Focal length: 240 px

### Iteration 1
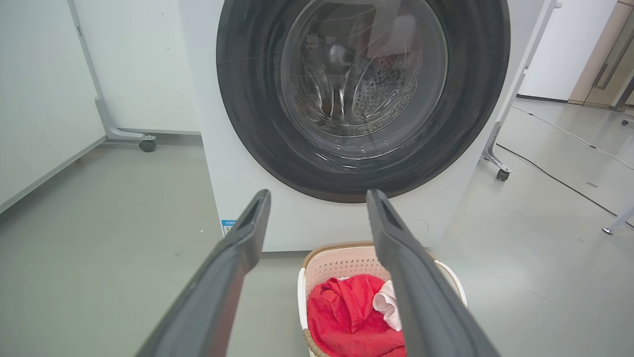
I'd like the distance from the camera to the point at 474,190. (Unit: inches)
40.9
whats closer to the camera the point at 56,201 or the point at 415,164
point at 415,164

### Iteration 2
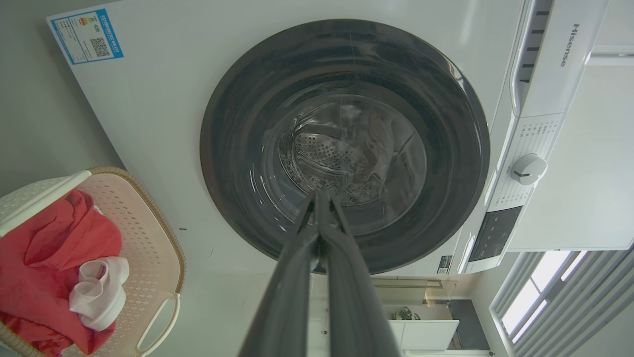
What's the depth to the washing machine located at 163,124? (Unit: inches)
15.9
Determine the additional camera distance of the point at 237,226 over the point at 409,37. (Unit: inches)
6.3
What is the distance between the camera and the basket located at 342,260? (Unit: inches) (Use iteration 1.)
21.0
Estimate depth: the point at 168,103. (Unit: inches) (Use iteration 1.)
41.1
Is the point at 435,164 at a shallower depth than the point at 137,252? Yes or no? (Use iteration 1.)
yes
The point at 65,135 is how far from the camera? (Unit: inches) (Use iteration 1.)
31.7
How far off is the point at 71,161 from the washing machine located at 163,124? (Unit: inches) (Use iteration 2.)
7.2
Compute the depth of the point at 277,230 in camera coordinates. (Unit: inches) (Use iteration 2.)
19.6
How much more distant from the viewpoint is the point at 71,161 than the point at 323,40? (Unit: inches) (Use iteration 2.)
3.6
